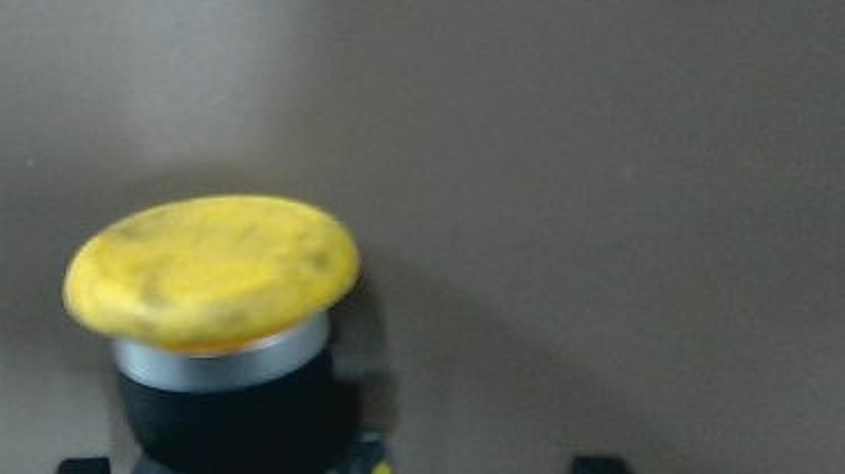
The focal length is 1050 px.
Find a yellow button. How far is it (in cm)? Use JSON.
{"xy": [219, 272], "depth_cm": 13.3}
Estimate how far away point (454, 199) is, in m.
0.156
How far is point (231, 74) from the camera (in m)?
0.156
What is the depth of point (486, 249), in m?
0.157
